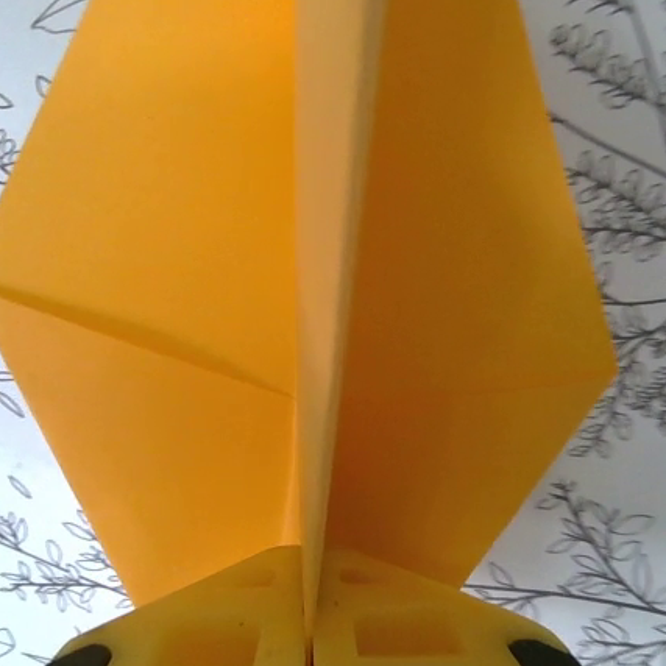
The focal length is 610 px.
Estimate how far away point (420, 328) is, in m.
0.080
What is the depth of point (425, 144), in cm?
7.8
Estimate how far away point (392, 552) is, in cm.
9.0
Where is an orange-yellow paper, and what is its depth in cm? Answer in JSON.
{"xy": [283, 287], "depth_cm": 8.1}
